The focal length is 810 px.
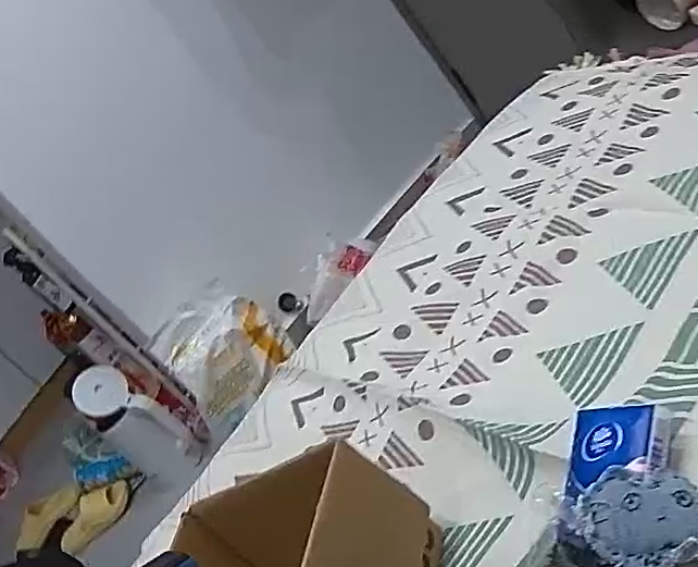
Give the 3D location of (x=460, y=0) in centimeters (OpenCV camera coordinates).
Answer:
(22.3, -60.6, 165.2)

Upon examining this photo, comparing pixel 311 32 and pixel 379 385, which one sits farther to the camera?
pixel 311 32

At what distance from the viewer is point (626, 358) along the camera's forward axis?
47.5cm

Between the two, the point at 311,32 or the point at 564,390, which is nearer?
the point at 564,390

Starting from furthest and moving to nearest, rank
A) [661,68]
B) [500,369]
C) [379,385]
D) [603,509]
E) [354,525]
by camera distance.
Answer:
[661,68] → [379,385] → [500,369] → [354,525] → [603,509]

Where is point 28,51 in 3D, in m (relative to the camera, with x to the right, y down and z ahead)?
(-0.621, -0.449, 1.435)

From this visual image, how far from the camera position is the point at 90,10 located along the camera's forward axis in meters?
1.482

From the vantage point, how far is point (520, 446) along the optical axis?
462 millimetres

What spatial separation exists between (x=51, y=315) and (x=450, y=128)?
1396 millimetres

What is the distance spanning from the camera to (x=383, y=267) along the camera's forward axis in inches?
30.45

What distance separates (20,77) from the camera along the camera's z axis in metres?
1.435

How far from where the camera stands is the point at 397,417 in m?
0.579

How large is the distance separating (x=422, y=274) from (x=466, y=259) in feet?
0.161

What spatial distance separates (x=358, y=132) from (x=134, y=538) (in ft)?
3.345

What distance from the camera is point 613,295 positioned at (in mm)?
523

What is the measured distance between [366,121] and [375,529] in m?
1.467

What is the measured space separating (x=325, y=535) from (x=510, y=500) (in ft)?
0.403

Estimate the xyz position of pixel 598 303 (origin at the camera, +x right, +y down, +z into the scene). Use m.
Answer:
(0.167, 0.012, 0.529)

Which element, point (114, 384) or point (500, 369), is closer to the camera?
point (500, 369)

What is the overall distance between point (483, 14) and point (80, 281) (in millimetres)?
991

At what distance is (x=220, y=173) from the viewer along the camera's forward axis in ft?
5.418

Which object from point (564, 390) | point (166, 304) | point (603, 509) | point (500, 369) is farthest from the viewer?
point (166, 304)

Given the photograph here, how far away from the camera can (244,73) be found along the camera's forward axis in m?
1.657
